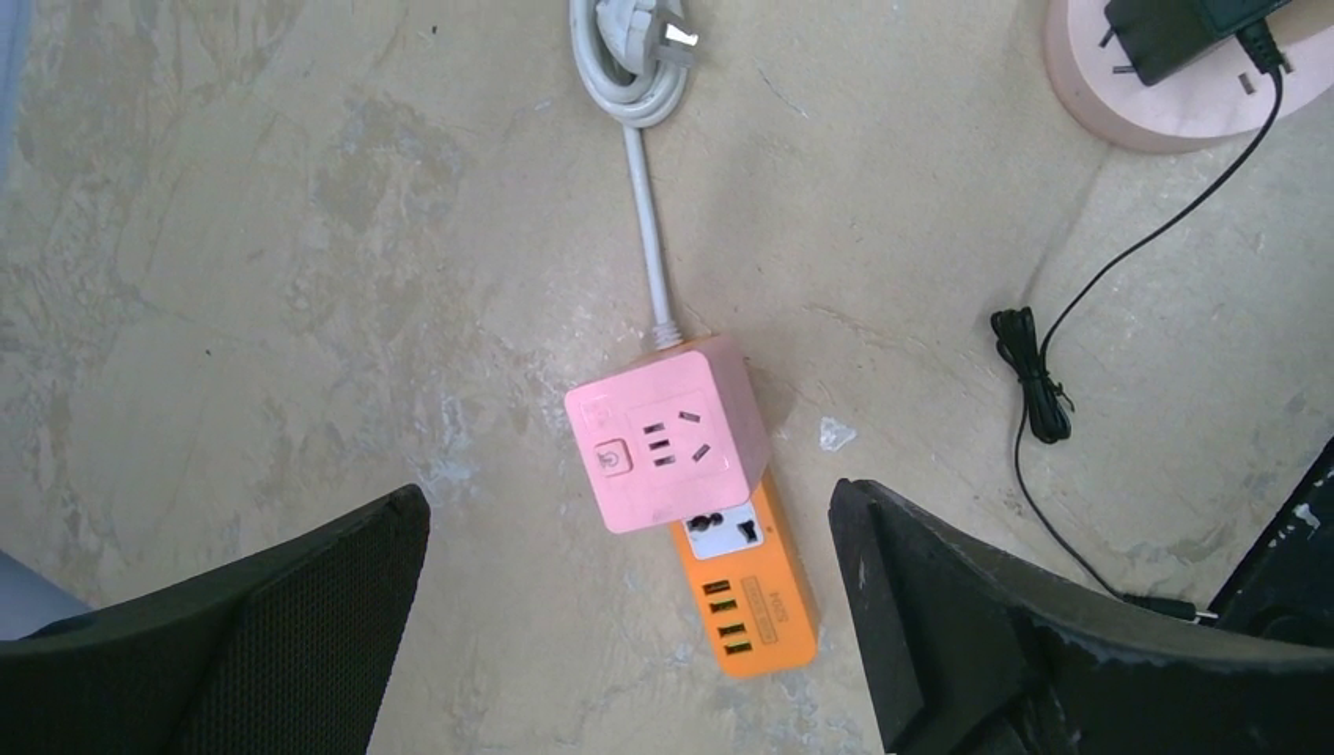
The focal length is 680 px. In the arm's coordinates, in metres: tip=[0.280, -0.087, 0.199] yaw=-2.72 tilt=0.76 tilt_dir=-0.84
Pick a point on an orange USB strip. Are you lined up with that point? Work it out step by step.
Orange USB strip: at (733, 543)
Spot straight below the gripper: (729, 417)
Error right in the picture ≈ -0.007 m
Error up in the picture ≈ -0.068 m
Picture right, in the arm's axes = (cos(yaw), sin(yaw)) = (cos(-2.72), sin(-2.72)) = (-0.912, -0.409)
Picture up, in the arm's axes = (-sin(yaw), cos(yaw)) = (0.409, -0.912)
Move = error right × picture right + error up × picture up = -0.007 × (-0.912, -0.409) + (-0.068) × (0.409, -0.912) = (-0.021, 0.065) m
New position = tip + move = (0.280, -0.087) + (-0.021, 0.065) = (0.259, -0.022) m
Length of the move = √((-0.021)² + 0.065²) = 0.068 m
Lined up (within 0.02 m)? 0.068 ≥ 0.02, so no
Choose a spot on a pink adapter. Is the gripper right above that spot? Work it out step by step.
Pink adapter: at (664, 417)
Spot straight below the gripper: (729, 417)
Error right in the picture ≈ -0.023 m
Error up in the picture ≈ -0.001 m
Picture right, in the arm's axes = (cos(yaw), sin(yaw)) = (cos(-2.72), sin(-2.72)) = (-0.912, -0.409)
Picture up, in the arm's axes = (-sin(yaw), cos(yaw)) = (0.409, -0.912)
Move = error right × picture right + error up × picture up = -0.023 × (-0.912, -0.409) + (-0.001) × (0.409, -0.912) = (0.021, 0.010) m
New position = tip + move = (0.280, -0.087) + (0.021, 0.010) = (0.301, -0.077) m
Length of the move = √(0.021² + 0.010²) = 0.023 m
Lined up (within 0.02 m)? 0.023 ≥ 0.02, so no
